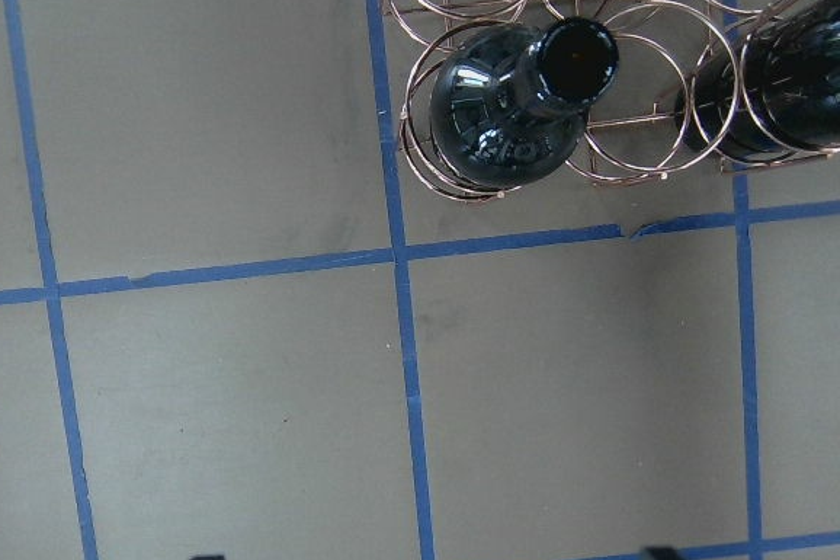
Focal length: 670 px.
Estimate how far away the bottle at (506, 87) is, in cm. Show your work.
Physical size ≈ 6.9 cm
Edge pixels: (450, 55), (583, 131)
Apparent size = √((583 − 450)² + (131 − 55)²) = 153 px
Distance = focal length × physical size ÷ apparent size = 670 × 6.9 ÷ 153 = 30.2 cm
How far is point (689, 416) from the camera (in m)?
0.477
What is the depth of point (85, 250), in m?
0.465
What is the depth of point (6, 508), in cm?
48.6
